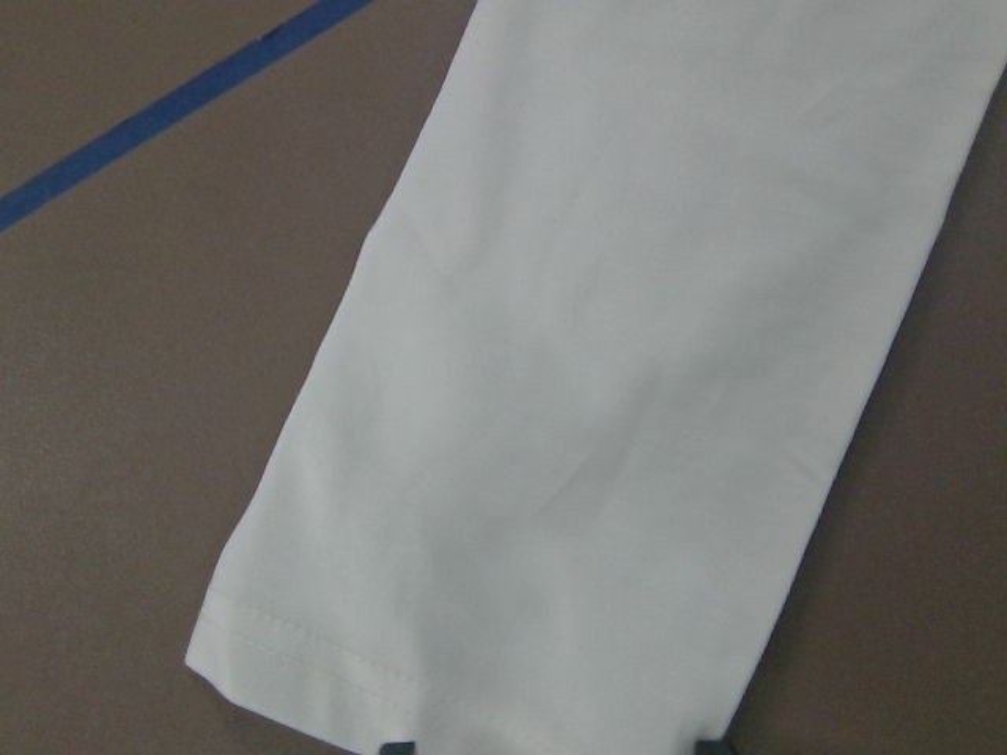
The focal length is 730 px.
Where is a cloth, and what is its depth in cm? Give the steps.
Pixel: (520, 538)
Opposite edges: (364, 245), (845, 446)
Span in the image = √((845 - 364)² + (446 - 245)²) = 521 px
Actual span ≈ 12.5 cm
Depth = focal length · actual span / span in the image = 730 · 12.5 / 521 = 17.5 cm
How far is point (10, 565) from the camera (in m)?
0.182
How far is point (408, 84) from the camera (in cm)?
19.8
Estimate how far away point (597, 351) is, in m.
0.175
